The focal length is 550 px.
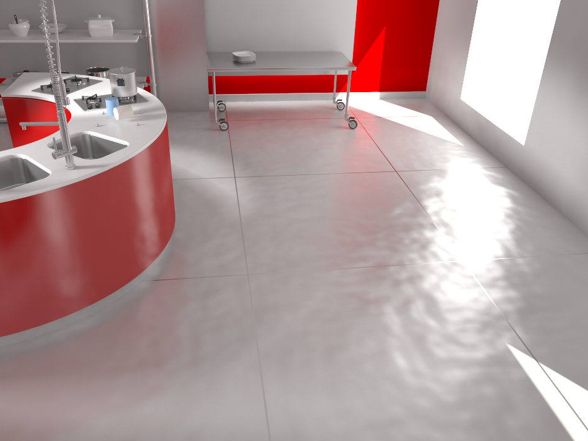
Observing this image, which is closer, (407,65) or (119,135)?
(119,135)

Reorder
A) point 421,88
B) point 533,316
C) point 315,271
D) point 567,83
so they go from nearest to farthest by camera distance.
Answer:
point 533,316, point 315,271, point 567,83, point 421,88

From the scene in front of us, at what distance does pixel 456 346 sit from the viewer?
308cm

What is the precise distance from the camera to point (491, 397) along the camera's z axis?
9.08ft

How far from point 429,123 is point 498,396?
162 inches

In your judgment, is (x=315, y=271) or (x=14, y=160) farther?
(x=315, y=271)

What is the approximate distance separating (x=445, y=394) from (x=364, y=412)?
1.45 feet

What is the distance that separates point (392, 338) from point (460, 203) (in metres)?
1.87

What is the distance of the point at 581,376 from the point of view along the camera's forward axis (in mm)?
2907

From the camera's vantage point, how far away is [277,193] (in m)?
4.64

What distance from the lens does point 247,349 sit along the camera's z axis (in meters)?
3.01

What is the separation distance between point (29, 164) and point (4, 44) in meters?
3.60

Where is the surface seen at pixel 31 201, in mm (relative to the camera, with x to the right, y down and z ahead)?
(-1280, -91, 2675)

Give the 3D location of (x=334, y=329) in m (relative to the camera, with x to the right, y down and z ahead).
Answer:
(0.24, 0.63, 3.18)

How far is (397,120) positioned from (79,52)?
364cm

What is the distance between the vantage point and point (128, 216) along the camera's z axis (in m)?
3.19

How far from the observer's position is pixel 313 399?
8.91 ft

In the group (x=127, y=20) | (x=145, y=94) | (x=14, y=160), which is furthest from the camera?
(x=127, y=20)

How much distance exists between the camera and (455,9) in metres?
6.16

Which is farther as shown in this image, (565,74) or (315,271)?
(565,74)

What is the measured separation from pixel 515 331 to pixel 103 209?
8.03 ft

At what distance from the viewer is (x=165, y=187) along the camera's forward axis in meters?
3.60

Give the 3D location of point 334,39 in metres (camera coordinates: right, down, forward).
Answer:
(0.46, -2.09, 6.32)
